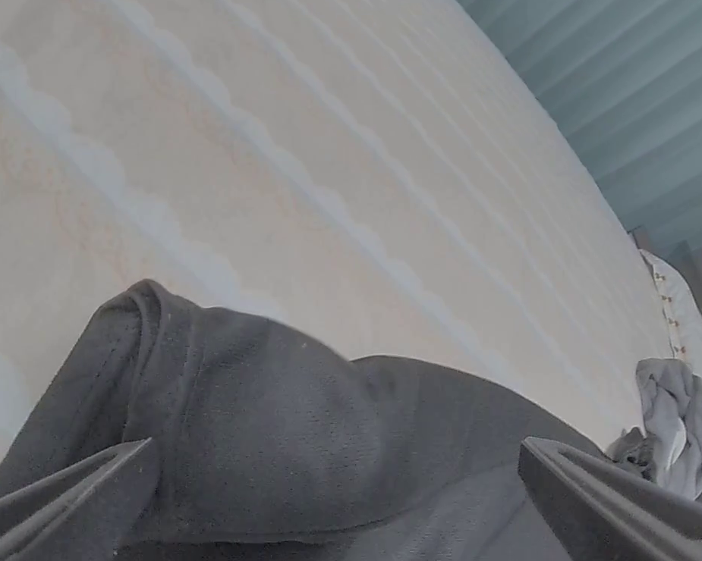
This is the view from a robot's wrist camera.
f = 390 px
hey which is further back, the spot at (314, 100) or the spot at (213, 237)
the spot at (314, 100)
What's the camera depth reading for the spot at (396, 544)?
13.4cm
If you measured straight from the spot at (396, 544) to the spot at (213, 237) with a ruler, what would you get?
13.7cm
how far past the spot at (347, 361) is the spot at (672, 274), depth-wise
93.4cm
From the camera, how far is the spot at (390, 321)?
18.9cm
